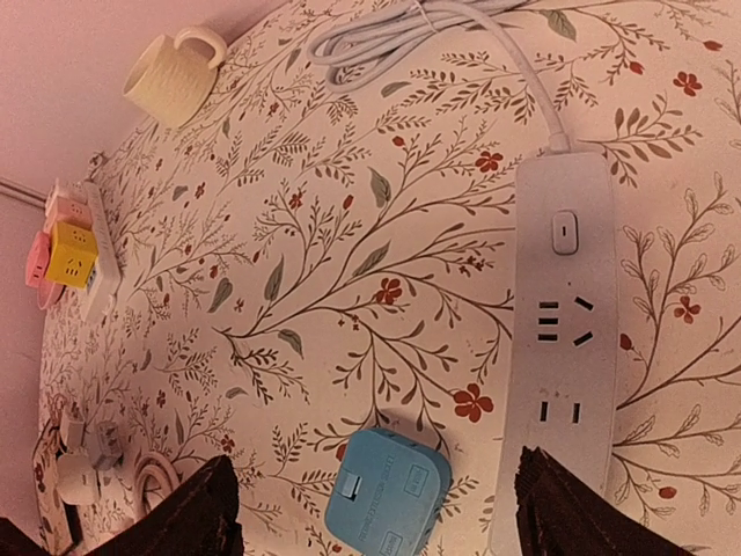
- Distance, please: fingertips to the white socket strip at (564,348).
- 3.4 in.
